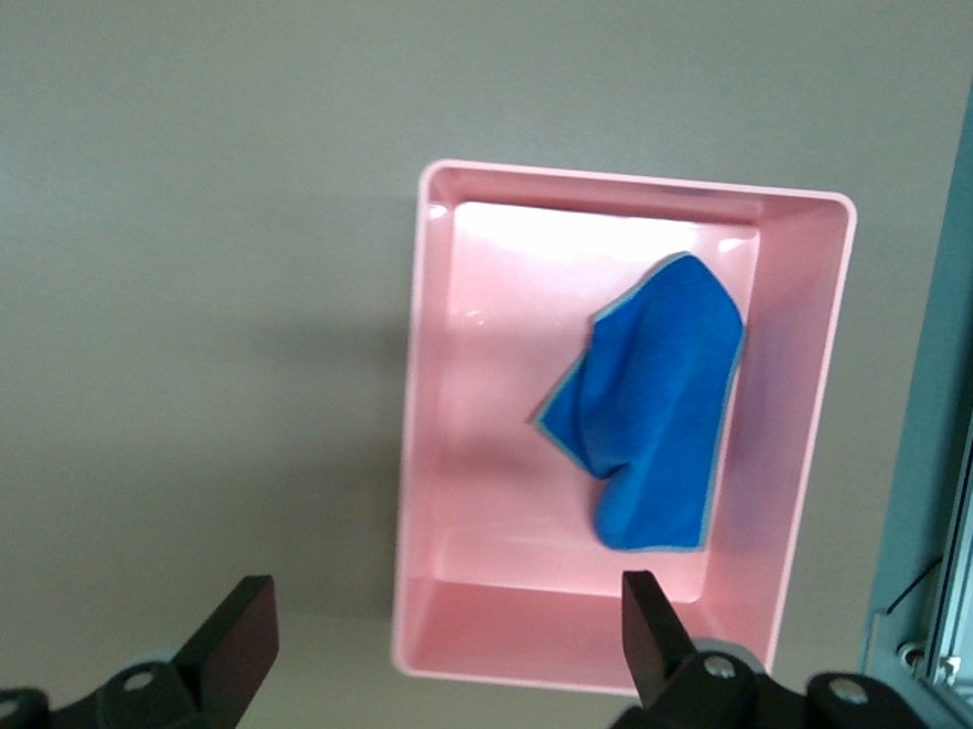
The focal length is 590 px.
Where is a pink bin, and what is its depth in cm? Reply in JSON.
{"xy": [414, 456], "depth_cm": 37.1}
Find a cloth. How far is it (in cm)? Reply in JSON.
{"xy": [654, 403], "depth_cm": 38.4}
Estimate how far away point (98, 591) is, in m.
0.491
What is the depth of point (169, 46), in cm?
41.3
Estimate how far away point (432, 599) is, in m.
0.453
